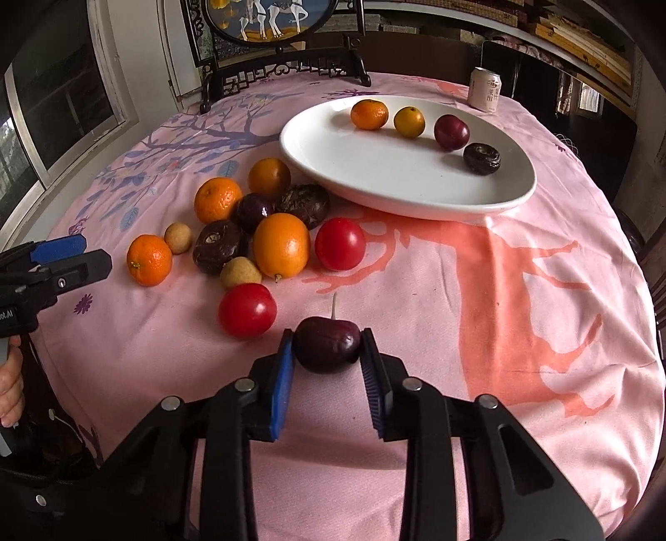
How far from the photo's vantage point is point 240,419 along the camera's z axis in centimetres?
6.2

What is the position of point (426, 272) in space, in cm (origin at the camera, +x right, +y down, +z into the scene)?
(6.1, 0.0, 15.4)

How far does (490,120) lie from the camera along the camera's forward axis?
0.295m

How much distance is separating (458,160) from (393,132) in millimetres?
86

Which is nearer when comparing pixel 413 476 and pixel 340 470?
pixel 413 476

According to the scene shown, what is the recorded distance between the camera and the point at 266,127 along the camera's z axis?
30.9cm

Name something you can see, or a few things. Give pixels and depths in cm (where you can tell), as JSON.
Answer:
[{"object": "dark red plum", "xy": [328, 345], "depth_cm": 10.7}, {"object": "black stand", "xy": [271, 25]}, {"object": "drink can", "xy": [485, 89], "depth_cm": 32.6}, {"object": "white oval plate", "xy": [374, 175], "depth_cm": 21.0}]

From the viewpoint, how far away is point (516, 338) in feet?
0.390

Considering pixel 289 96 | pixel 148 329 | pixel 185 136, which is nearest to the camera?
pixel 148 329

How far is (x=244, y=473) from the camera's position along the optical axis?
0.045 m

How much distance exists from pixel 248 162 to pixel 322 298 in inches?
7.56

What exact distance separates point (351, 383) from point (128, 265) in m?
0.171

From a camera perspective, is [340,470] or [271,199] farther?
[271,199]

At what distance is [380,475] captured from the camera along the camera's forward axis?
83 mm

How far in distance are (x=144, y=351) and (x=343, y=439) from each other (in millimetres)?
132

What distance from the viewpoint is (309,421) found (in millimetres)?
106

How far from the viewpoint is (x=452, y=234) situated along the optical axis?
171 millimetres

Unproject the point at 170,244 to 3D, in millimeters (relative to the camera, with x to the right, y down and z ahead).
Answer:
(-123, -21, 170)
